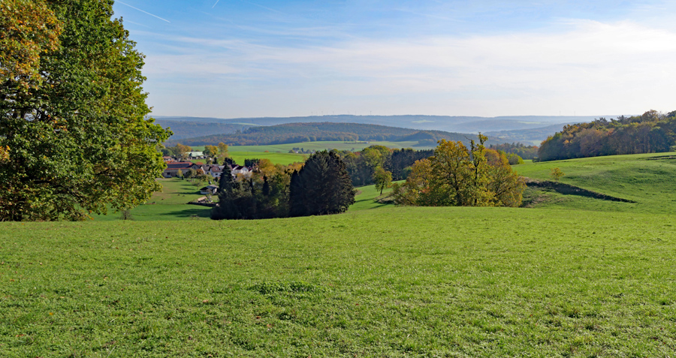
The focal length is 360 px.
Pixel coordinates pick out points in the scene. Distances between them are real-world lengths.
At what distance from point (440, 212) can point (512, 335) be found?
95.6ft

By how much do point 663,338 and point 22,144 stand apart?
1058 inches

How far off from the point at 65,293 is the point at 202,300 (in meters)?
4.40

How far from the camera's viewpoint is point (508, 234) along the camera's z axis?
901 inches

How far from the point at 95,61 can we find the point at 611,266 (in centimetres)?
3105

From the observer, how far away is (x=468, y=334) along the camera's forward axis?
8.72 meters

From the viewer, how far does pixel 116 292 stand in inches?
450

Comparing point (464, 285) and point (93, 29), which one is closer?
point (464, 285)

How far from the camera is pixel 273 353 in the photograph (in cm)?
800

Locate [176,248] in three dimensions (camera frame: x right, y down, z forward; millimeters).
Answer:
(-8079, 3465, 18250)

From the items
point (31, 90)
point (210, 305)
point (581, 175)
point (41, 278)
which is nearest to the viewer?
point (210, 305)

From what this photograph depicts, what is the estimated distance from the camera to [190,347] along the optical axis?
27.0 ft

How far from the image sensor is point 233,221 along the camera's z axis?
30.8 m

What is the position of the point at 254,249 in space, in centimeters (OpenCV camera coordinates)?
(-424, 357, 1841)

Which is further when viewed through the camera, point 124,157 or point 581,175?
point 581,175

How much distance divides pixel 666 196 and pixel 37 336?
6950 centimetres

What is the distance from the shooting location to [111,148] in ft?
79.5

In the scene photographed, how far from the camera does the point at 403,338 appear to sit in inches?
338

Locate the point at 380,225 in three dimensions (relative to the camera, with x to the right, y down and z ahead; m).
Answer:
(3.24, 3.55, 27.77)

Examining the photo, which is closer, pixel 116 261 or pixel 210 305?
pixel 210 305

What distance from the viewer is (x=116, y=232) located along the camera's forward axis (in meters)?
21.6

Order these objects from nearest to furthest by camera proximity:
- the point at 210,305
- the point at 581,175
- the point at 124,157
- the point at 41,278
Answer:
the point at 210,305, the point at 41,278, the point at 124,157, the point at 581,175

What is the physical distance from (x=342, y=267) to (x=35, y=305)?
32.0 ft
